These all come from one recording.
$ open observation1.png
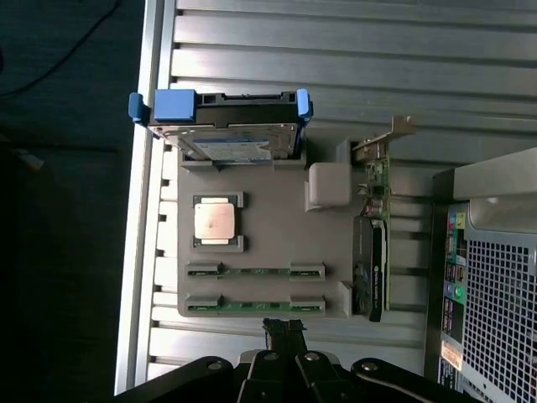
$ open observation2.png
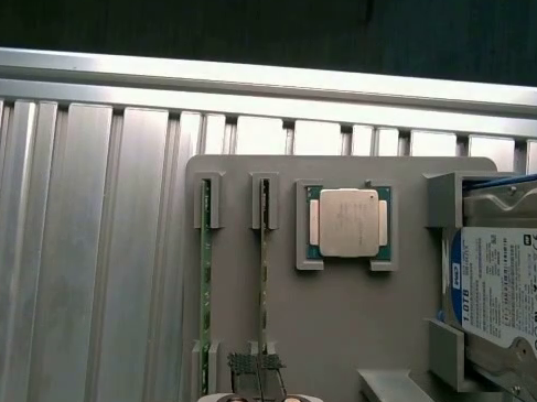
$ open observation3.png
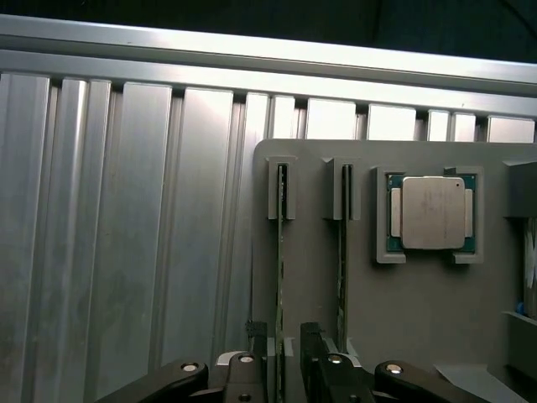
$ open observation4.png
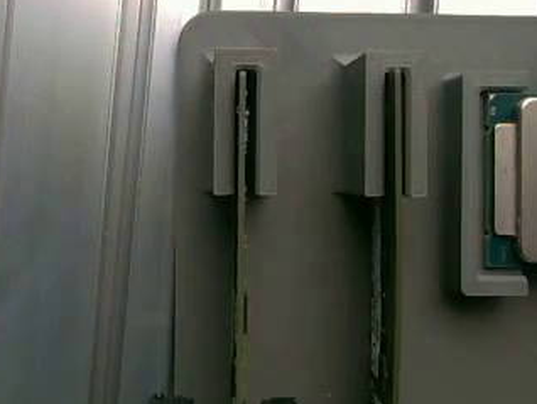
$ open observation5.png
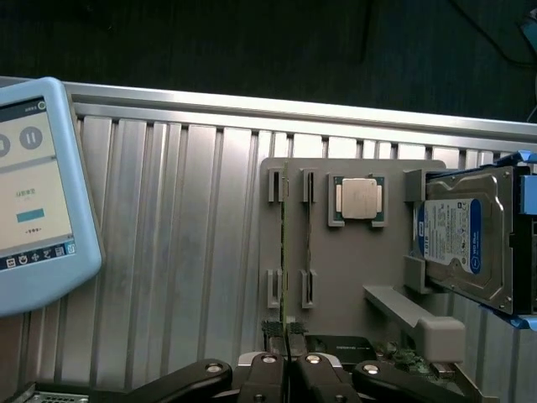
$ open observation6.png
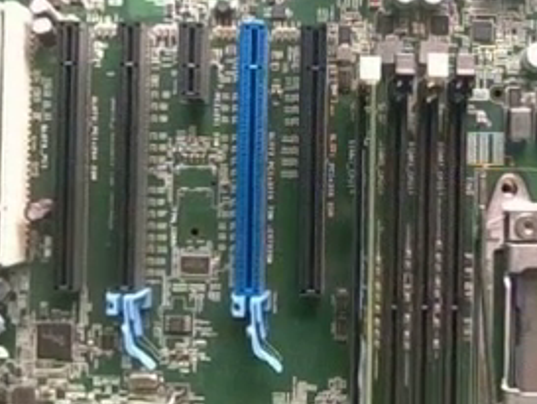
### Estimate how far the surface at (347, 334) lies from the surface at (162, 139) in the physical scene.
It comes to 3.6 inches.

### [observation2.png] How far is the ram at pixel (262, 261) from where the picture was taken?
Roughly 11.1 inches from the viewpoint.

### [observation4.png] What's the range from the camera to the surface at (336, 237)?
It's 7.2 inches away.

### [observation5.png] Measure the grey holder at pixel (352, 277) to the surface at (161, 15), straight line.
roughly 50.4 inches

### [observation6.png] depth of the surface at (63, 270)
Depth: 10.4 inches.

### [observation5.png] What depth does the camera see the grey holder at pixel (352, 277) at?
14.5 inches from the camera.

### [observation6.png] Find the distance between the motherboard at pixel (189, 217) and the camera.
About 10.7 inches from the camera.

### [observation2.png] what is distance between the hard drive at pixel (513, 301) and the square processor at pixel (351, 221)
Around 3.9 inches.

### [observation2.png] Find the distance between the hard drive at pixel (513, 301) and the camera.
The depth is 8.5 inches.

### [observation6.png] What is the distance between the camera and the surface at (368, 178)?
The surface at (368, 178) sits about 10.1 inches away.

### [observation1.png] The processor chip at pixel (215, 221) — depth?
It's about 13.8 inches away.

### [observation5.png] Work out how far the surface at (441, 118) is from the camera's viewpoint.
14.9 inches or so.

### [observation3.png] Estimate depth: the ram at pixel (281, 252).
It's about 7.4 inches away.

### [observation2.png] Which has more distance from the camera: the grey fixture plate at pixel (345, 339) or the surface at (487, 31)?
The surface at (487, 31) is further.

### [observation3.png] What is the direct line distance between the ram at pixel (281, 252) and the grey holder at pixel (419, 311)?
My estimate is 3.9 inches.

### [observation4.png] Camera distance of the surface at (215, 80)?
The camera is 6.3 inches from the surface at (215, 80).

